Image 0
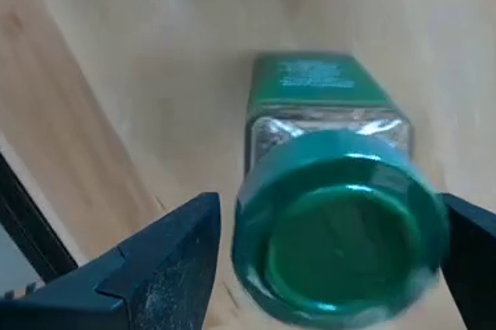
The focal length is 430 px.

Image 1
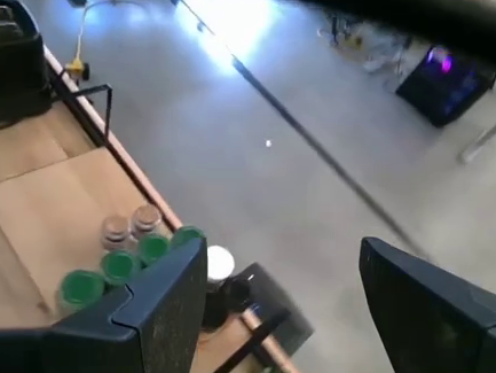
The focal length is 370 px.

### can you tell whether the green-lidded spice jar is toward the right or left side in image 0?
right

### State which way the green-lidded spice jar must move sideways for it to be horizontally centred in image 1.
right

